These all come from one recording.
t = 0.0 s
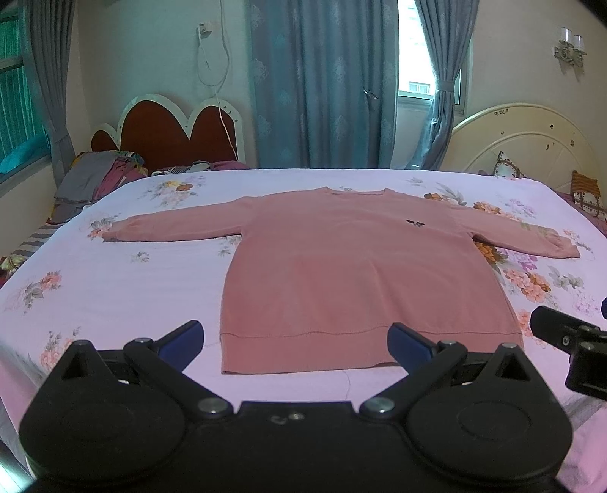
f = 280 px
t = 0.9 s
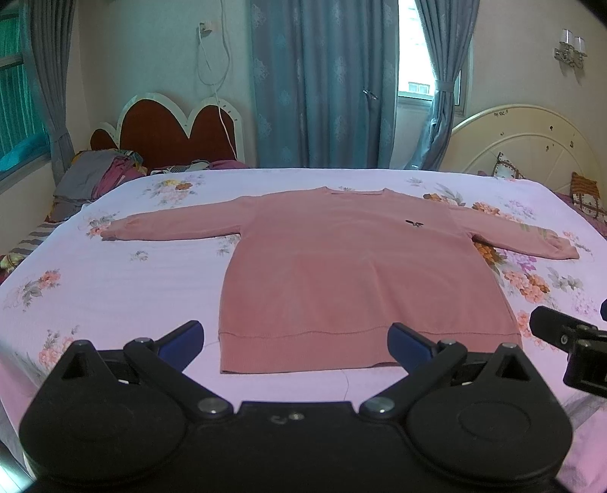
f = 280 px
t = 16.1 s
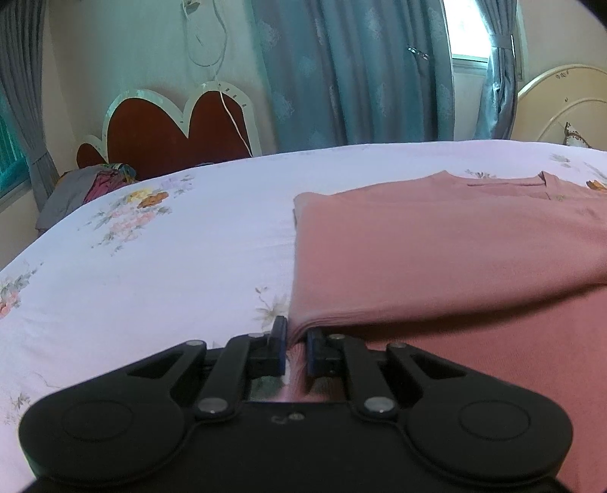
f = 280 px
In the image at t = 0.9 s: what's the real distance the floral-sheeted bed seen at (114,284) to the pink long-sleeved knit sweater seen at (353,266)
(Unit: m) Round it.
0.45 m.
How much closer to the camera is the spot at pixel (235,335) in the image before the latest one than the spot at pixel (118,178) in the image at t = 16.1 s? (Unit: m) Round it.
0.91 m.
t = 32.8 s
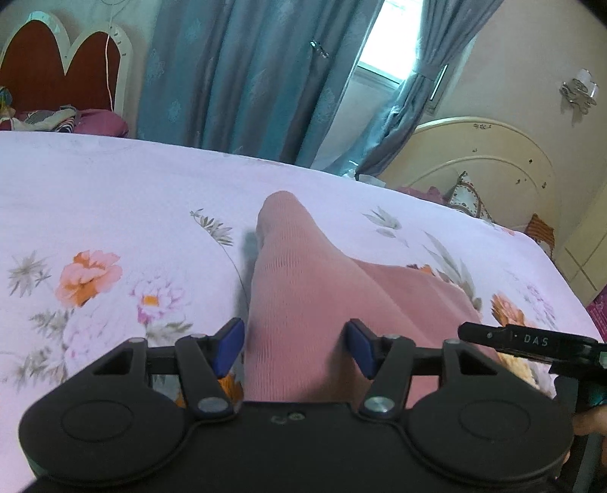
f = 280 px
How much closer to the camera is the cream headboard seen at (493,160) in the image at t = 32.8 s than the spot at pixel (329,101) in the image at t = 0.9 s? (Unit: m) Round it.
0.26 m.
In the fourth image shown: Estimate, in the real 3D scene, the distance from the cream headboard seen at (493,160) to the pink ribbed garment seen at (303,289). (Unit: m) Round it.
1.61 m.
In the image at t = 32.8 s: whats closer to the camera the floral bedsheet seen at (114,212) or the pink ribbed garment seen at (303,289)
The pink ribbed garment.
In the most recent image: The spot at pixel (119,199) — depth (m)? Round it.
0.26 m.
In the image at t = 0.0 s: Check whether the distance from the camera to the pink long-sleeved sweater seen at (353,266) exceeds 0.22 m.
Yes.
